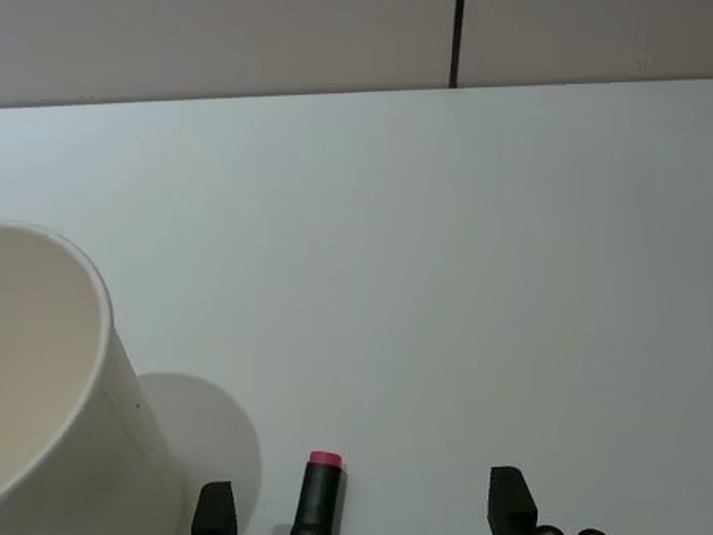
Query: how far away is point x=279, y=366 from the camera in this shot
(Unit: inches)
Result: 11.0 in.
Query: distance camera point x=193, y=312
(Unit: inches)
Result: 11.7 in.
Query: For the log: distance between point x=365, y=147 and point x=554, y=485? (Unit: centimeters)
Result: 20.3 cm.
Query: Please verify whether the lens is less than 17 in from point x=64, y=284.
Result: Yep.
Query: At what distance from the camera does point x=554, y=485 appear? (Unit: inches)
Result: 9.7 in.
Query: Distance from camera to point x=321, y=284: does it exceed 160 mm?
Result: Yep.
